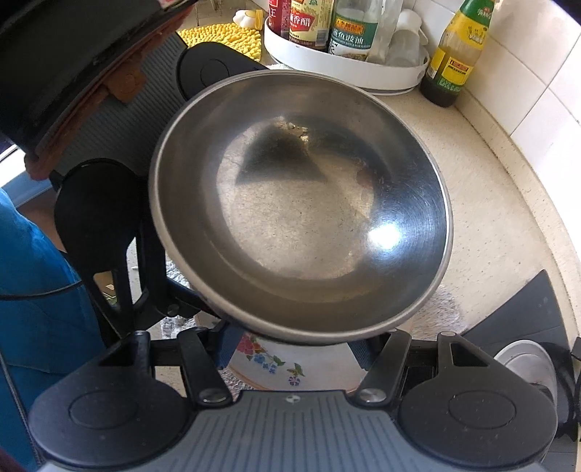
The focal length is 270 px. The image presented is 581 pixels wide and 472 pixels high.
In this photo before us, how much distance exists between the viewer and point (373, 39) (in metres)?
0.29

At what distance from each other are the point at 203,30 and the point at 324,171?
508 mm

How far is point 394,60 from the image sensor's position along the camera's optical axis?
1.137 ft

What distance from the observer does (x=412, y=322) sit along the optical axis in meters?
0.22

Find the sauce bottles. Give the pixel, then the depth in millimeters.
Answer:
[320,21], 286 millimeters

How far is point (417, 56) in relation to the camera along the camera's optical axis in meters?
0.34

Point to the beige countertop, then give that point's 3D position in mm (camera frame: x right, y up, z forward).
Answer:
(500, 203), at (302, 69, 302)

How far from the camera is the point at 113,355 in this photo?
65 mm

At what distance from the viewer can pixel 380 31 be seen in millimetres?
283

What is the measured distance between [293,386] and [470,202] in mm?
301

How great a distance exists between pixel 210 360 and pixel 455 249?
0.28 meters

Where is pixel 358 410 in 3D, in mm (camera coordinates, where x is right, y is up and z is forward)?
(15, -35, 51)

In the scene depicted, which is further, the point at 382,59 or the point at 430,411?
the point at 382,59

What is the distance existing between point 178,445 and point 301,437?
24mm

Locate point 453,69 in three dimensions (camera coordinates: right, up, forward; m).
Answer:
(0.268, 0.301, 0.316)

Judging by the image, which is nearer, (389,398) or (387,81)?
(389,398)

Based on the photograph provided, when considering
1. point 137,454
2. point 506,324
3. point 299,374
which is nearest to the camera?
point 137,454

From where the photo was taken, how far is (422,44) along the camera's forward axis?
0.36 meters

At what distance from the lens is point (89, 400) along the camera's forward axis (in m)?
0.04
